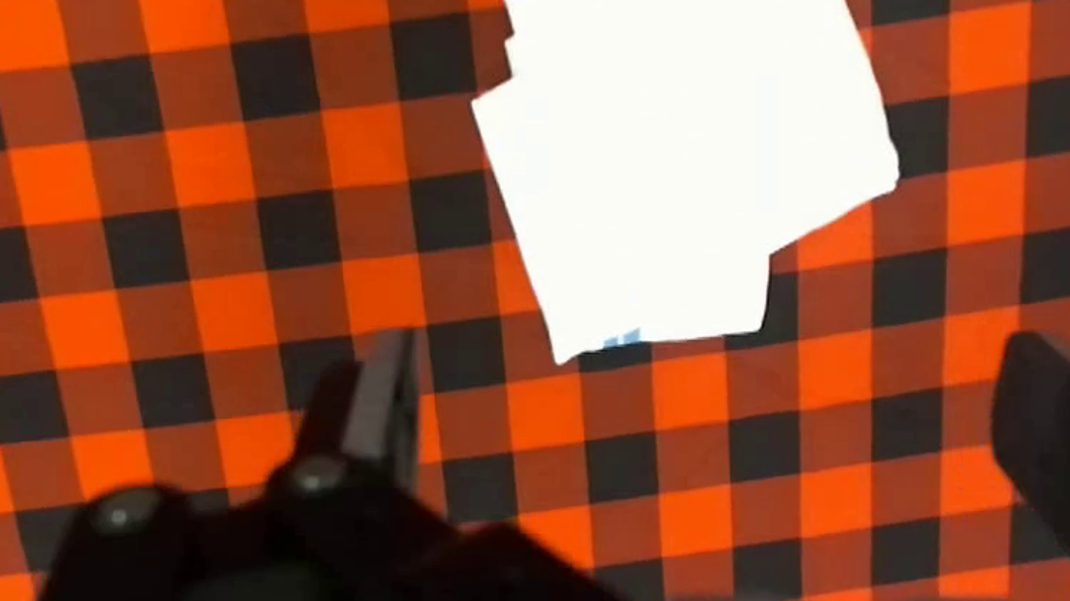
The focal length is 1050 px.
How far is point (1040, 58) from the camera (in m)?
0.542
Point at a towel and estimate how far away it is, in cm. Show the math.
Location: (689, 132)
Opposite edges: (502, 198), (877, 90)
Size in the image = √((877 − 502)² + (198 − 90)²) = 390 px
True size ≈ 20.2 cm
Distance from the camera = focal length × true size / size in the image = 1050 × 20.2 / 390 = 54.4 cm
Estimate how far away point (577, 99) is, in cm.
54.4
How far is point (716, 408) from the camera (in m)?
0.592
